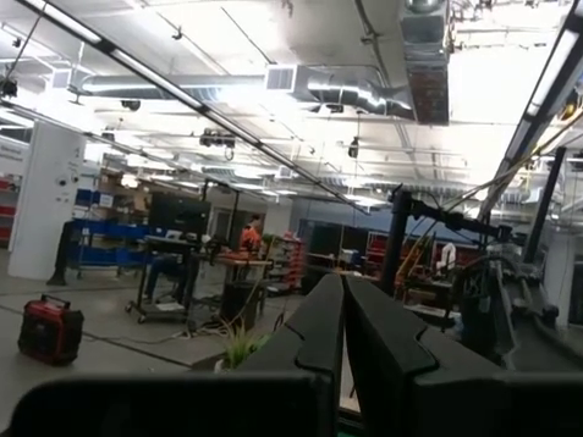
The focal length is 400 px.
Question: What's the camera depth reading for point [323, 233], in m?
Answer: 5.81 meters from the camera.

Question: depth of point [141, 217]
[m]
Answer: Roughly 5.98 meters.

Question: In this picture, how far from the camera is point [345, 148], in m?
Answer: I'd estimate 5.67 meters.

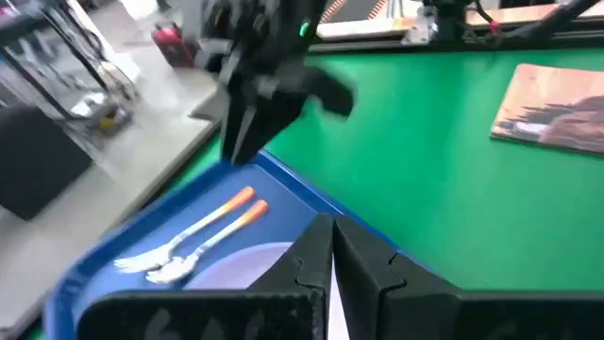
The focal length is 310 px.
Question: What's the camera depth reading for point [265, 203], in m?
Answer: 0.44 meters from the camera.

Question: depth of point [517, 171]
[m]
Answer: Roughly 0.37 meters.

Question: In this picture, how far from the camera is point [291, 264], in m?
Answer: I'd estimate 0.07 meters.

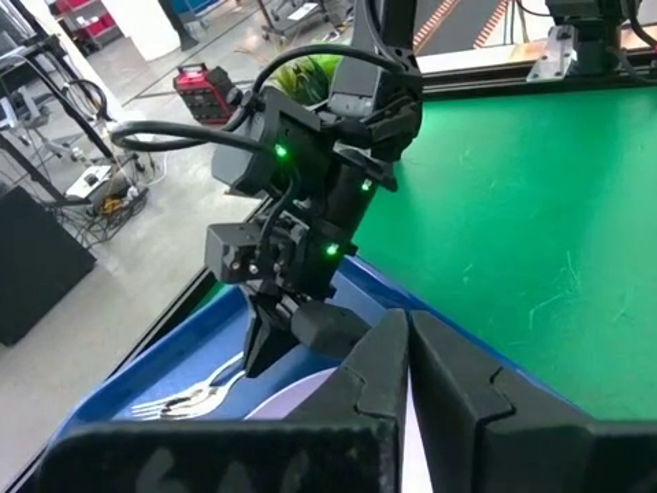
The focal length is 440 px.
Question: What's the camera depth reading for point [101, 88], in m?
Answer: 3.64 meters from the camera.

Question: depth of point [221, 197]
[m]
Answer: Roughly 2.89 meters.

Question: In this picture, how far from the camera is point [169, 100], in m?
Answer: I'd estimate 4.66 meters.

